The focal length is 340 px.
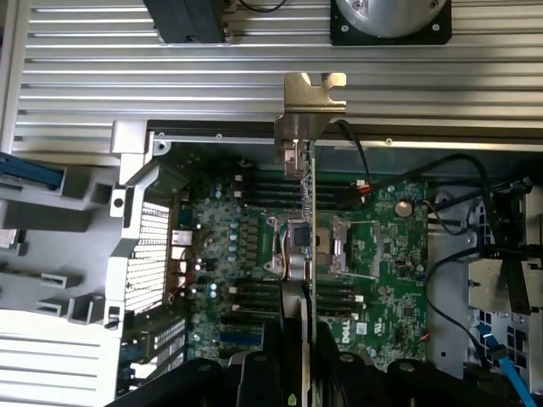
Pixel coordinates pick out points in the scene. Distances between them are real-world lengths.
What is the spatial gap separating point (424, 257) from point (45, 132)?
0.546m

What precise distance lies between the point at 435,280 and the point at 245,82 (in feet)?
1.161

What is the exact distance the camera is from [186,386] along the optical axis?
0.297ft

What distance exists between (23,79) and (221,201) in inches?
14.44

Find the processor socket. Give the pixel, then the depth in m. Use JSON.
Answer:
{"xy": [338, 246], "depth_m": 0.398}

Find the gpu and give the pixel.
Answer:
(308, 220)

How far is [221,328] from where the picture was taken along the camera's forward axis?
0.407m

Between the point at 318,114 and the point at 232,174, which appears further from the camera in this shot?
the point at 232,174

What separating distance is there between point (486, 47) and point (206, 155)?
39.5cm

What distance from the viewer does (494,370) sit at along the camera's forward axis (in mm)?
350

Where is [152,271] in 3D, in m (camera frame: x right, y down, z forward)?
(-0.122, 0.066, 0.342)

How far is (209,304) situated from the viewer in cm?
41.2

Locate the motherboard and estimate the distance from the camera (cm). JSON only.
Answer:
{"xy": [382, 280], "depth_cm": 39.5}

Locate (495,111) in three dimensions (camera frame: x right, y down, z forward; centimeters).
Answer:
(29.0, -12.4, 42.7)

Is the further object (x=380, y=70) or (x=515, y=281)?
(x=380, y=70)

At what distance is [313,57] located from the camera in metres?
0.457

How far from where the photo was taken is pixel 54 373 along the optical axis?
0.444m

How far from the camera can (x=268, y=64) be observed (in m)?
0.461

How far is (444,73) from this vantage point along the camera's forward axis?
1.440 ft

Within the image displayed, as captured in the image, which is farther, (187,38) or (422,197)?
(187,38)

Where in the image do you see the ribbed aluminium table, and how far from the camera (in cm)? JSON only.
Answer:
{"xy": [169, 76], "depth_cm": 47.1}
